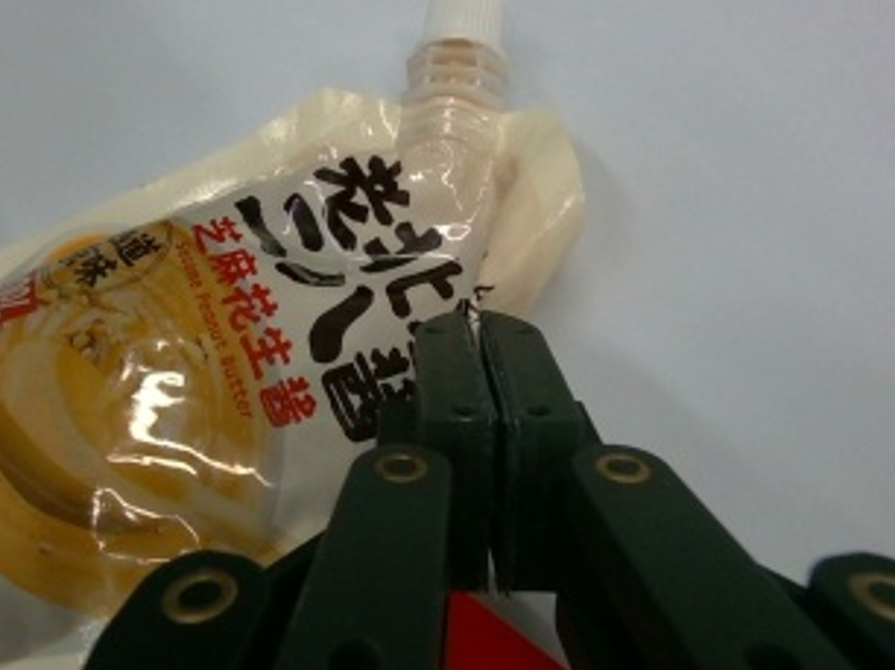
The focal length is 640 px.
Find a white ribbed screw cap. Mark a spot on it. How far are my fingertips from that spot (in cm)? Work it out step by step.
Where the fingertips would meet: pixel (467, 373), depth ≈ 11.2 cm
White ribbed screw cap: pixel (466, 10), depth ≈ 11.6 cm
Forward = object depth - fingertip depth = 11.6 - 11.2 = 0.4 cm
Right of the fingertips ≈ 0.0 cm
Down from the fingertips ≈ -6.6 cm
Straight-line distance = √(forward² + right² + down²) = √(0.4² + 0.0² + (-6.6)²) = 6.6 cm
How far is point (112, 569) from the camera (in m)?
0.086
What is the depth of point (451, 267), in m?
0.099
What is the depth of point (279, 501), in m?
0.091
